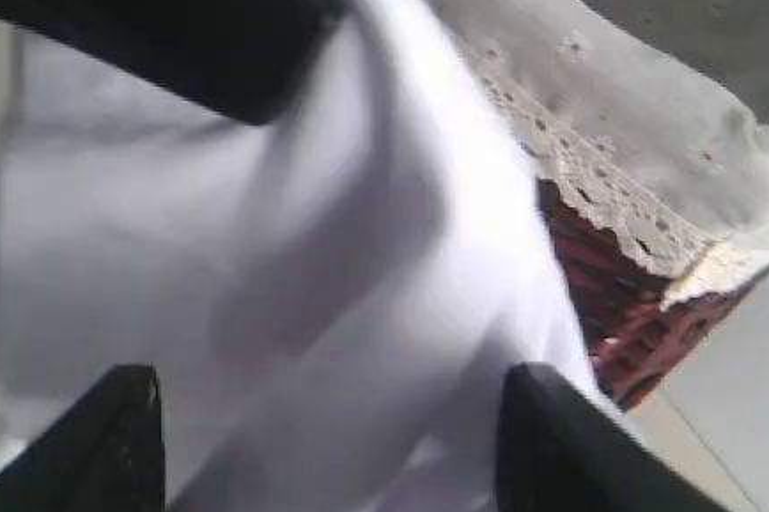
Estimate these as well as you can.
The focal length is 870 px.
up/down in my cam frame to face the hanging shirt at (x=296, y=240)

up

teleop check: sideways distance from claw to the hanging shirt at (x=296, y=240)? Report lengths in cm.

left: 0.6 centimetres

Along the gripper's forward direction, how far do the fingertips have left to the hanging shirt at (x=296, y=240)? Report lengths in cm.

2.9 centimetres

